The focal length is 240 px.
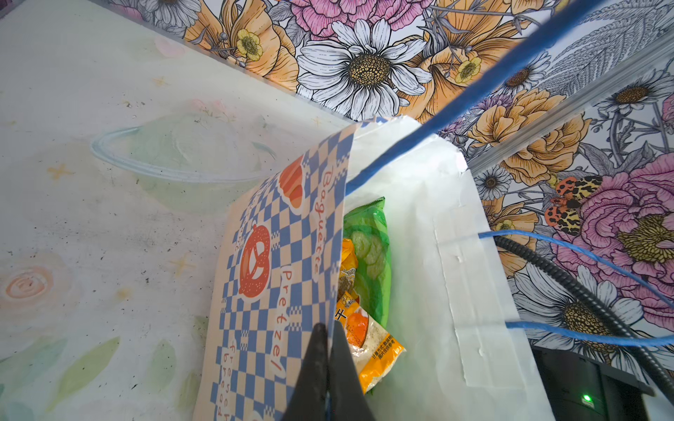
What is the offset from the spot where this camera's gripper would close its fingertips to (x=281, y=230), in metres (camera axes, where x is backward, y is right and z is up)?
(-0.045, -0.027, 0.036)

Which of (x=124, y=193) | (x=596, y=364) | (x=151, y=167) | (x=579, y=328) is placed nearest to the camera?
(x=596, y=364)

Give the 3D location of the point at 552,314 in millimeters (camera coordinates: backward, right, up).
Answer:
(-634, 602, -281)

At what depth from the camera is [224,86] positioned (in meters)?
0.503

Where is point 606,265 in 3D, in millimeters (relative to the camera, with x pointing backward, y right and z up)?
(-569, 670, -141)

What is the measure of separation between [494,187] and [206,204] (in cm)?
91.1

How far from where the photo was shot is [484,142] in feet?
2.687

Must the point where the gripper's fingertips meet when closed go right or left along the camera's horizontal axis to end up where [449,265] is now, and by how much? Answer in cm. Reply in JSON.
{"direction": "right", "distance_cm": 12.9}

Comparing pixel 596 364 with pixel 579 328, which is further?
pixel 579 328

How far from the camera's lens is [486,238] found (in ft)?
0.785

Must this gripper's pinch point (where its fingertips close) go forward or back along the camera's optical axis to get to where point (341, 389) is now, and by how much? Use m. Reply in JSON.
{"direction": "back", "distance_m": 0.031}

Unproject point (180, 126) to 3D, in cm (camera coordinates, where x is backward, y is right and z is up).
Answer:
(-41.2, -25.8, 12.5)

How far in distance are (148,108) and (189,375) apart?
0.386 metres

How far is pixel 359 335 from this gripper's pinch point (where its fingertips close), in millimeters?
152

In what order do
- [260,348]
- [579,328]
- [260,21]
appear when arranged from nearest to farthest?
1. [260,348]
2. [260,21]
3. [579,328]

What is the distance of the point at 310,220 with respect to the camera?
0.116 metres

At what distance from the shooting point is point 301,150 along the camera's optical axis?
1.746ft

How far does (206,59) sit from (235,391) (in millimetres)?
577

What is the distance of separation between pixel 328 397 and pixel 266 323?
7.5 cm

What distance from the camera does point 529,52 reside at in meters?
0.063

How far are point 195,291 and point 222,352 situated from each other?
0.159 metres

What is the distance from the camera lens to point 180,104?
432 millimetres

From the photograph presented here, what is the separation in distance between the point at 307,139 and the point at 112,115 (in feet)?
1.129

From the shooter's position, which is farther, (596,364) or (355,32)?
(355,32)

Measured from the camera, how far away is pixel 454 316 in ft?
0.763

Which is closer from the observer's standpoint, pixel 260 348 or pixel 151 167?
pixel 260 348

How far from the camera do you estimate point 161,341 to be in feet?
0.914
